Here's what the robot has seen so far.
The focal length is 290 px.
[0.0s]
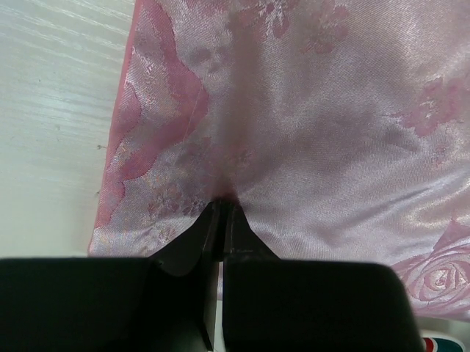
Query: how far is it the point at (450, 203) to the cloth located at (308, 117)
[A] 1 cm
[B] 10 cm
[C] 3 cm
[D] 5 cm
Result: [B]
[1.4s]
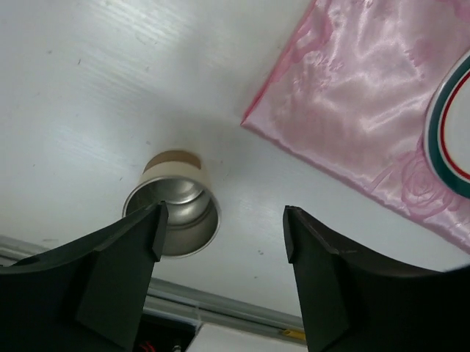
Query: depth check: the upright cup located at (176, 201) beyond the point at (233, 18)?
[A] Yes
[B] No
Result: [A]
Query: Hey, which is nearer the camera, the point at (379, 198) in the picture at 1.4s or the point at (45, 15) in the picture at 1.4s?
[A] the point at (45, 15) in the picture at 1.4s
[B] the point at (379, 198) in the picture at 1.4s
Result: [A]
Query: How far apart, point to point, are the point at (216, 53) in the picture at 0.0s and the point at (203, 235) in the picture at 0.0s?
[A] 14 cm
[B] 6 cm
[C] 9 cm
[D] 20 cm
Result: [B]
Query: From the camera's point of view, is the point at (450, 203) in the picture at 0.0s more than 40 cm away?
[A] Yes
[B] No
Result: [B]
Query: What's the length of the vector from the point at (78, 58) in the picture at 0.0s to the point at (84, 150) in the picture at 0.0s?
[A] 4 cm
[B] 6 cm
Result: [A]
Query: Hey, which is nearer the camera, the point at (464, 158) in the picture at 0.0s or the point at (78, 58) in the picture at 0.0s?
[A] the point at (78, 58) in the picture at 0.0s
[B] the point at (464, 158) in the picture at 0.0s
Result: [A]
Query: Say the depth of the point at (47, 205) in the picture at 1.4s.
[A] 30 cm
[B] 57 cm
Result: [A]
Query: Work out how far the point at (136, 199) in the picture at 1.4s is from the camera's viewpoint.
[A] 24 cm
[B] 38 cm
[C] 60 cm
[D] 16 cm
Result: [A]
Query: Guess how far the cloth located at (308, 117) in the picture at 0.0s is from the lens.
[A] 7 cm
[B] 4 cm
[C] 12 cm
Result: [C]
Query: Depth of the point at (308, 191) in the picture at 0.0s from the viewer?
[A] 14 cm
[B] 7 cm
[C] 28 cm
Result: [A]
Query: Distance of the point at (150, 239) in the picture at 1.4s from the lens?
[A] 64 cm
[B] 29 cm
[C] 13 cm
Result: [C]
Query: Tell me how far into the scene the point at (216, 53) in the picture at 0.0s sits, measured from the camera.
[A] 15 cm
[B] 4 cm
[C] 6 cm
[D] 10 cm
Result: [D]
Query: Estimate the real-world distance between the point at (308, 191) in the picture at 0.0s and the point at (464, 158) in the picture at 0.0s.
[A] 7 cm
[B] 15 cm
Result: [A]
